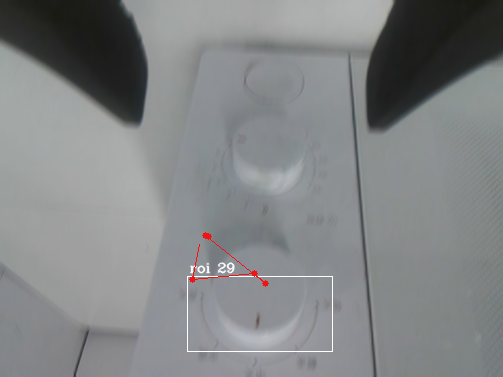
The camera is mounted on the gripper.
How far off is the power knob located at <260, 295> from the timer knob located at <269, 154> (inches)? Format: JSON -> {"answer_in": 2.7}
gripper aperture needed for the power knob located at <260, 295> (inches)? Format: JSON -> {"answer_in": 1.4}
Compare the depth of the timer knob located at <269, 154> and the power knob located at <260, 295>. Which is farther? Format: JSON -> {"answer": "timer knob"}
